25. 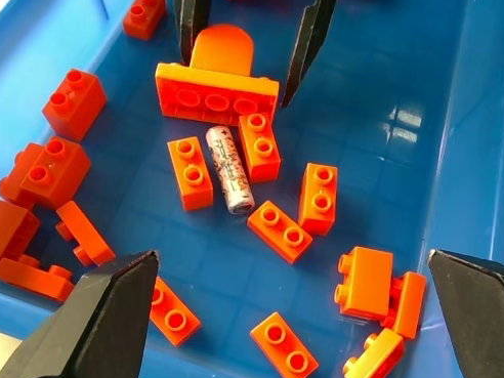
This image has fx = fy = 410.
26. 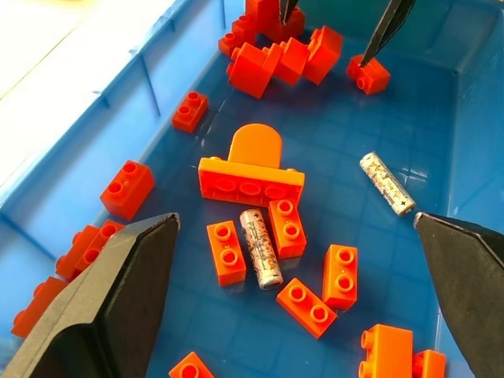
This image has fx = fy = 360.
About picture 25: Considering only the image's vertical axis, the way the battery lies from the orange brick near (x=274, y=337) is up.
